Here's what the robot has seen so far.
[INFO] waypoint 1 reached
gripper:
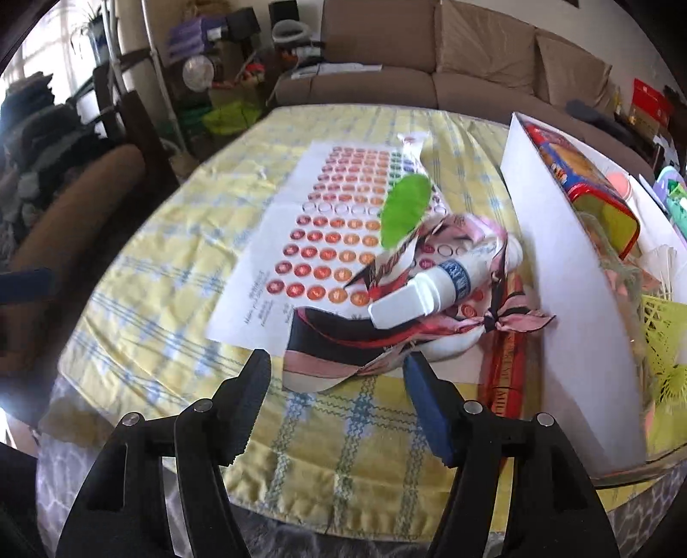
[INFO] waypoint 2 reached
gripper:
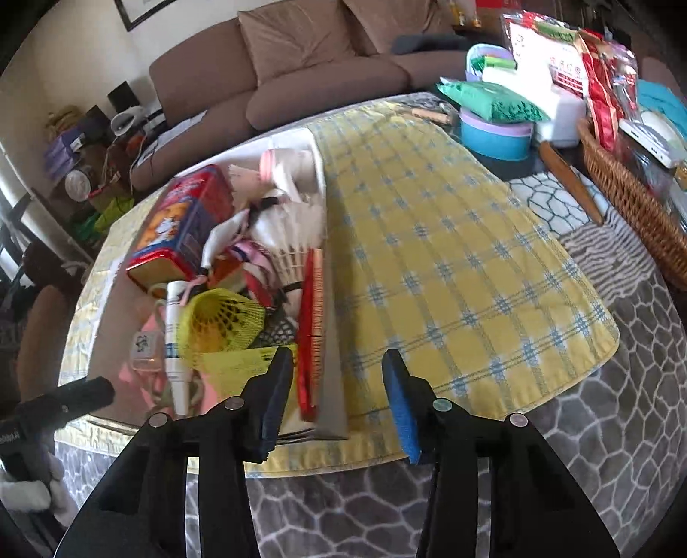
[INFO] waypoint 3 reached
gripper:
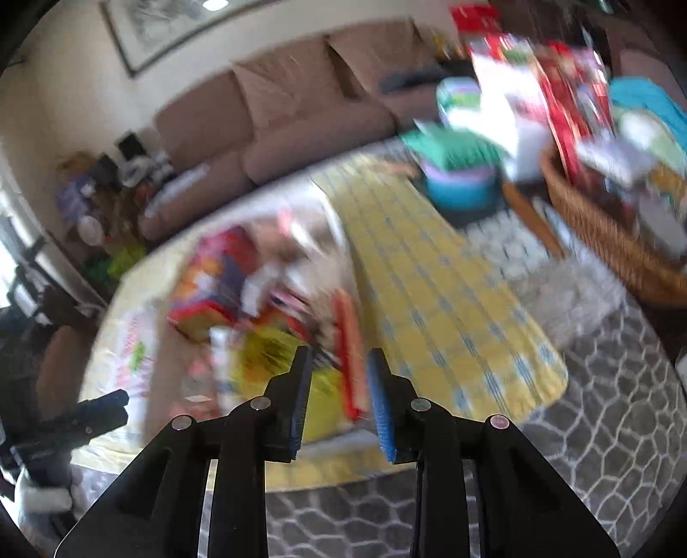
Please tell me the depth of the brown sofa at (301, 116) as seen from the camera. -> 1168 mm
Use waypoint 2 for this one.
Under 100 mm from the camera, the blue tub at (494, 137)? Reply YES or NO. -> NO
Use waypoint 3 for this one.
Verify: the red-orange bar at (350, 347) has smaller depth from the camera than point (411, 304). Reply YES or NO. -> YES
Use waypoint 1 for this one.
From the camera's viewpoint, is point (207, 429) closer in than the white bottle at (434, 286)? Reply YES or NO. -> YES
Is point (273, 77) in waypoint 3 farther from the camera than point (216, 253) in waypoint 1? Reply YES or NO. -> YES
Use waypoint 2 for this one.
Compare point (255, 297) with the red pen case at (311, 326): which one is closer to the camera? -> the red pen case at (311, 326)
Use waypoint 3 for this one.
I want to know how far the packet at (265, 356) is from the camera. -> 220 mm
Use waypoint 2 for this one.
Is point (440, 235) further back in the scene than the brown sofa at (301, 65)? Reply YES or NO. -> NO
